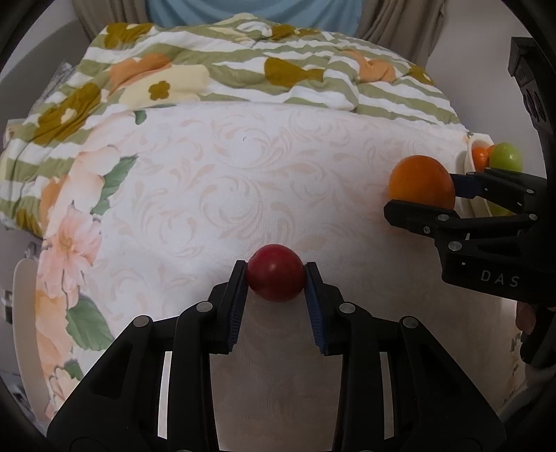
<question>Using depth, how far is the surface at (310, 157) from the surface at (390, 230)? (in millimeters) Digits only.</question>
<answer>91</answer>
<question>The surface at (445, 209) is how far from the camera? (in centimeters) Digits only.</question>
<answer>9.7</answer>
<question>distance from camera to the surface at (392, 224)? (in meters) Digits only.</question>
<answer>0.133</answer>
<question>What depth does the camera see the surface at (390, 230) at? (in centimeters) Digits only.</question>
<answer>15.5</answer>
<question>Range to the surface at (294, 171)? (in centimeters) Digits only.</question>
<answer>17.1</answer>
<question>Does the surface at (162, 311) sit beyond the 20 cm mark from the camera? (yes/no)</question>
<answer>No</answer>
